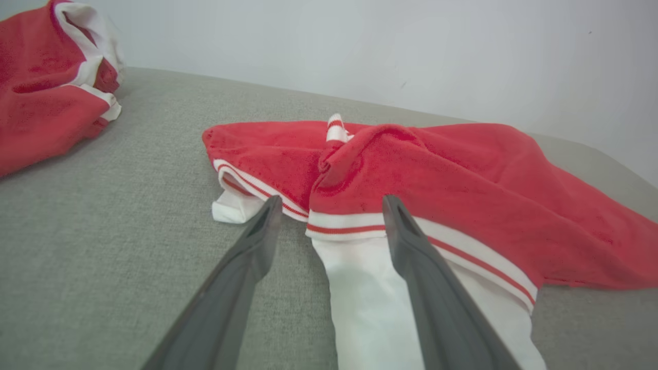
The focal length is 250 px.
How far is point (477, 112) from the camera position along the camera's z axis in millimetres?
615

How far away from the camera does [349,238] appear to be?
152 mm

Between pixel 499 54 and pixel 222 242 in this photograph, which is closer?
pixel 222 242

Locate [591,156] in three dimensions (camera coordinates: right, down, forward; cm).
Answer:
(48.5, -7.2, 43.9)

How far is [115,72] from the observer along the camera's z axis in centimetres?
23.8

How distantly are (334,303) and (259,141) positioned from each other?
4.84 inches

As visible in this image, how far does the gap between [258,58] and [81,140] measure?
1.288 feet

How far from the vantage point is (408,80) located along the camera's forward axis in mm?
557

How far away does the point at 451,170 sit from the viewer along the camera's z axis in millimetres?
163

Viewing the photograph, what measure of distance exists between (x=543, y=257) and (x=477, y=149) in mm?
105

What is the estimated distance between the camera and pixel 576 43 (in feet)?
1.73

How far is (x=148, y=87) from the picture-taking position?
11.69 inches

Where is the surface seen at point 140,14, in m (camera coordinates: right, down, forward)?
(-0.348, -0.338, 0.444)

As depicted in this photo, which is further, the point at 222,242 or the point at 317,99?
the point at 317,99

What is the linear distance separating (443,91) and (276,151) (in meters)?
0.55

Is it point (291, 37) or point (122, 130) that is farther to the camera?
point (291, 37)

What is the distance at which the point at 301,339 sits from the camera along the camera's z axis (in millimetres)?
132
